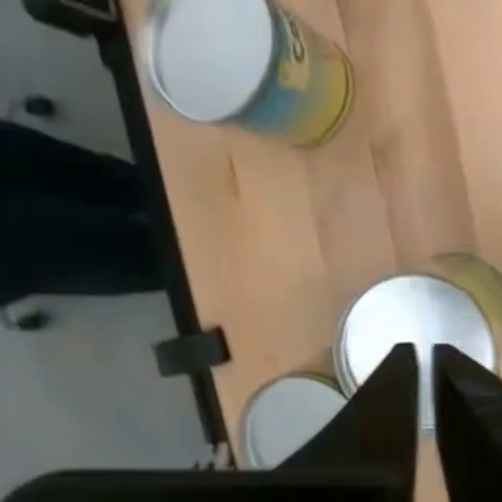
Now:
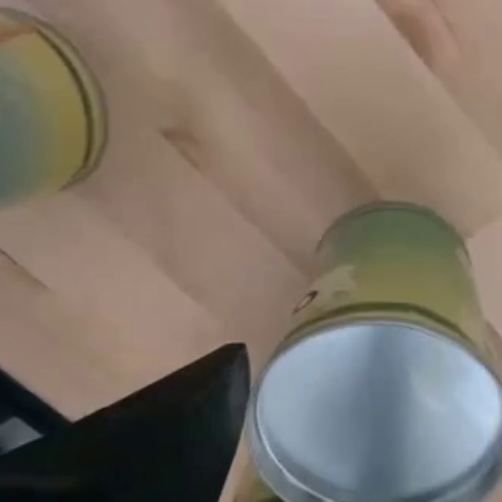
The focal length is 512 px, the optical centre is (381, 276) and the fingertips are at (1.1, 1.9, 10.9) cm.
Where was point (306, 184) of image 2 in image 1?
[436, 221]
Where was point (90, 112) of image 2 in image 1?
[342, 110]
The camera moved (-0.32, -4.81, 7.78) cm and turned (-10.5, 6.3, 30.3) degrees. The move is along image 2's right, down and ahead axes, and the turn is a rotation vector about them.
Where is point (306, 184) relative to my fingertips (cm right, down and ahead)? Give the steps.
Match in image 1: (436, 221)
Lens distortion: small
With the camera's turn undone = (436, 221) rotated by (10.5, -6.3, -30.3) degrees = (322, 121)
Shift in y = 121 - 184 = -63 px
Pixels from centre = 121 - 276 = -155 px
Depth = (focal length * move down - pixels from centre * move ahead) / shift = (512 * (-4.81) - (-155) * 7.78) / (-63) = (-2462.72 - (-1205.9)) / (-63) = -1256.82 / (-63) = 19.9 cm
Right of the camera = (x - centre x) * depth / focal length = (306 - 381) * 19.9 / 512 = -2.9 cm
Down from the camera = (y - centre y) * depth / focal length = (184 - 276) * 19.9 / 512 = -3.6 cm
Offset = (right, down, depth) - fingertips = (-2.9, -3.6, 19.9) - (1.1, 1.9, 10.9) = (-4.0, -5.5, 9.0) cm
Would the fingertips close on that exact spot? no
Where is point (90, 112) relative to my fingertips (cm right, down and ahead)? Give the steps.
Match in image 1: (342, 110)
Lens distortion: small
With the camera's turn undone = (342, 110) rotated by (10.5, -6.3, -30.3) degrees = (169, 61)
Shift in x = 169 - 90 = 79 px
Pixels from centre = 169 - 381 = -212 px
Depth = (focal length * move right - pixels from centre * move ahead) / shift = (512 * (-0.32) - (-212) * 7.78) / 79 = (-163.84 - (-1649.36)) / 79 = 1485.52 / 79 = 18.8 cm
Right of the camera ≈ -10.8 cm
Down from the camera ≈ -6.1 cm
Offset = (right, down, depth) - fingertips = (-10.8, -6.1, 18.8) - (1.1, 1.9, 10.9) = (-11.9, -8.0, 7.9) cm
Would the fingertips close on that exact spot? no
